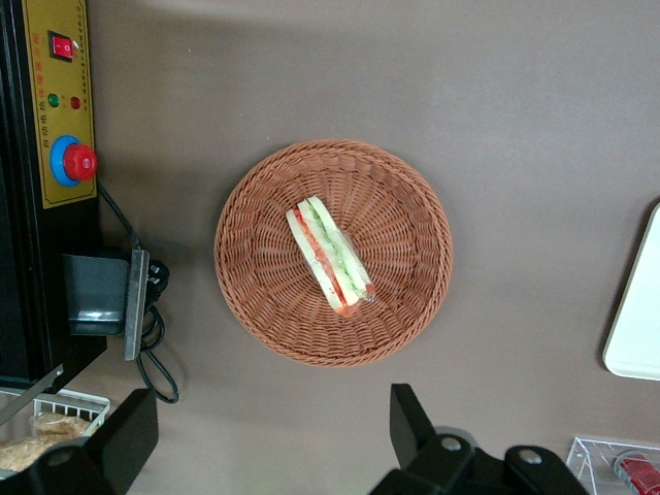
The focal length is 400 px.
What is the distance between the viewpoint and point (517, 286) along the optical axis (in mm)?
548

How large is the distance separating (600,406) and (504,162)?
40.1 cm

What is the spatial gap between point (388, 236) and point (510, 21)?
28.7 cm

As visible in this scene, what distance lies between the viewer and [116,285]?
493mm

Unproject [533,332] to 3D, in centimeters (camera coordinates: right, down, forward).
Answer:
(28.6, 11.3, 56.6)

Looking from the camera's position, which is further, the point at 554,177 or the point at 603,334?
the point at 603,334

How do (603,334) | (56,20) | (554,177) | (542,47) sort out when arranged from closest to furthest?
(56,20) < (542,47) < (554,177) < (603,334)

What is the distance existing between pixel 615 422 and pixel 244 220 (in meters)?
0.62

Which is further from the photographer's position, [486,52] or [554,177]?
[554,177]

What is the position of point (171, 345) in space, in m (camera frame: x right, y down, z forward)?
(-0.241, 0.139, 0.596)

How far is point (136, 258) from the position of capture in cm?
47.8

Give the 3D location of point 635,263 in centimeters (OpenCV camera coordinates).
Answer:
(40.3, 1.4, 52.9)

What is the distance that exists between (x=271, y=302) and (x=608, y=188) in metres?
0.46

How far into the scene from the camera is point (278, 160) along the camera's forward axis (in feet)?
1.50

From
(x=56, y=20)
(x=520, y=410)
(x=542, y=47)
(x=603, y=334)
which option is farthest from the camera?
(x=520, y=410)

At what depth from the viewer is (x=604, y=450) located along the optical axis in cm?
61.4

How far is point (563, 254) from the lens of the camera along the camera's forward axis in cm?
53.2

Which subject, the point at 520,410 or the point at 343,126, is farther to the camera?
the point at 520,410

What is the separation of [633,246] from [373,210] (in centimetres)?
35.0

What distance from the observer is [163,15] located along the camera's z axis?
47.2cm

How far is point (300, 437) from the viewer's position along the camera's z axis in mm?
632

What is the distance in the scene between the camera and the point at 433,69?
0.47 metres

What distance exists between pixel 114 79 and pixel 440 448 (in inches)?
22.00
